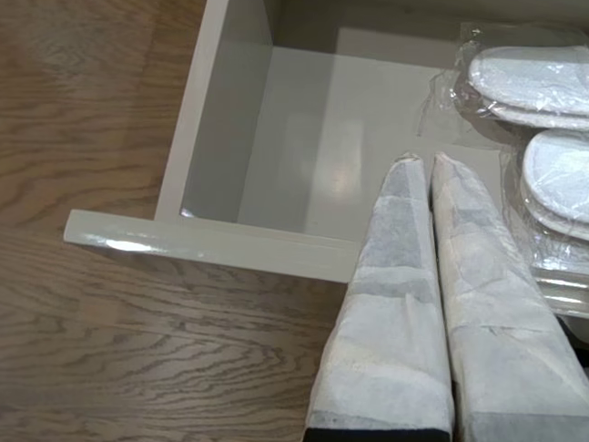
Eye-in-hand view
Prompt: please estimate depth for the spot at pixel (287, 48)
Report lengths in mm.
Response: 602 mm or so.

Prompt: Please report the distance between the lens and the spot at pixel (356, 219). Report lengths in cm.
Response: I'd say 55.0 cm.

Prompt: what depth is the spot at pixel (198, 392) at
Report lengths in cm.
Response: Roughly 92.4 cm.

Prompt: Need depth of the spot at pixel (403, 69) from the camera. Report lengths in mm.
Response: Approximately 581 mm.

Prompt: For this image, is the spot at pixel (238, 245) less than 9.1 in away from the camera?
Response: No.

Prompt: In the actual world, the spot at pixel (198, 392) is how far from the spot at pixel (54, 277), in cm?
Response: About 29.7 cm apart.

